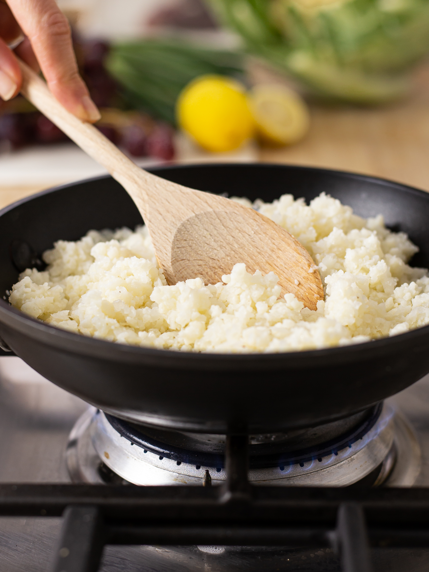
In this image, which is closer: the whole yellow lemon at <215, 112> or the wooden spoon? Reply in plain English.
The wooden spoon, it seems.

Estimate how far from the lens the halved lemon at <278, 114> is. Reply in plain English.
About 0.707 meters.

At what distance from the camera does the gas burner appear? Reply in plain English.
The depth is 0.410 meters.

